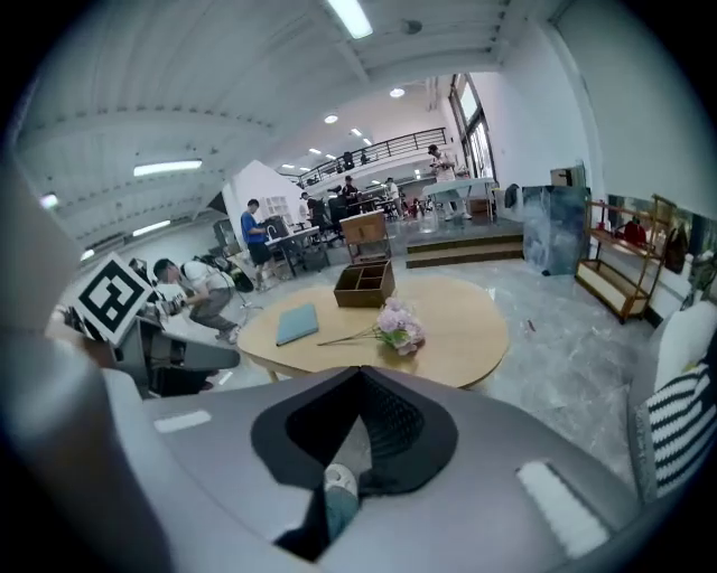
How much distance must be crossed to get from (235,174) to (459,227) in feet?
16.04

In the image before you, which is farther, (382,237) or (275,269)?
(275,269)

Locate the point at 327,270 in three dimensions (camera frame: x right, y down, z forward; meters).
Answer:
(-0.583, -0.241, 2.991)

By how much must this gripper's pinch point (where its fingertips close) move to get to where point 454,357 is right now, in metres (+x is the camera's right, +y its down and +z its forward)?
(0.203, 0.101, 0.204)

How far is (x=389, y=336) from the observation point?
34.7 centimetres

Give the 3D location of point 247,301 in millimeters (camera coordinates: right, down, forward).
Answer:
(-2009, 319, 2671)

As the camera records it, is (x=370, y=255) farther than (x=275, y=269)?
No

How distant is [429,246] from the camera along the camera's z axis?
84.00 inches

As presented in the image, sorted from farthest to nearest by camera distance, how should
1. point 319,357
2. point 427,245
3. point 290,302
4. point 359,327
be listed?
point 427,245, point 290,302, point 359,327, point 319,357

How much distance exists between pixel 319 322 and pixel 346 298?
13.0 centimetres

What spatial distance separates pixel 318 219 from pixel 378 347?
3617 millimetres

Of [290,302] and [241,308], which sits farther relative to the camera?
[241,308]

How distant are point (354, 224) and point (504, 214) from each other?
8.268 feet

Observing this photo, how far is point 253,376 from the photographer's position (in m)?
0.98

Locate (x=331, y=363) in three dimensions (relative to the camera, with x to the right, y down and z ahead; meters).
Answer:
(-0.072, 0.196, 0.390)

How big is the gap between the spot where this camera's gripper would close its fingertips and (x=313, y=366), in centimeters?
34.4

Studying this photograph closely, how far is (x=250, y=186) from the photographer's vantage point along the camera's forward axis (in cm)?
371.2

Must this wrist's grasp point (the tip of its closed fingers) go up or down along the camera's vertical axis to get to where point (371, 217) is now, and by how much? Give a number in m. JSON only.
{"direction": "up", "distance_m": 0.971}

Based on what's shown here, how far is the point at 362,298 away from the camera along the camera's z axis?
1.896 ft

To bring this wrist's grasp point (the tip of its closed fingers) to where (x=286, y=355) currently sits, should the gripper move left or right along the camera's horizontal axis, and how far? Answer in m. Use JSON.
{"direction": "left", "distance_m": 0.211}

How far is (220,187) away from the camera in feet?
10.67

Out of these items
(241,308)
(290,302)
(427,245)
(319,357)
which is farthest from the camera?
(241,308)

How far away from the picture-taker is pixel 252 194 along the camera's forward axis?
12.465 feet

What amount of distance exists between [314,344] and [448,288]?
19.08 inches

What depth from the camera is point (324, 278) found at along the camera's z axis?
2.62 m

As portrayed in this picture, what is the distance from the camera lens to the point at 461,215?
310.4cm

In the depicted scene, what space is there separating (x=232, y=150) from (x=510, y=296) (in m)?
4.66
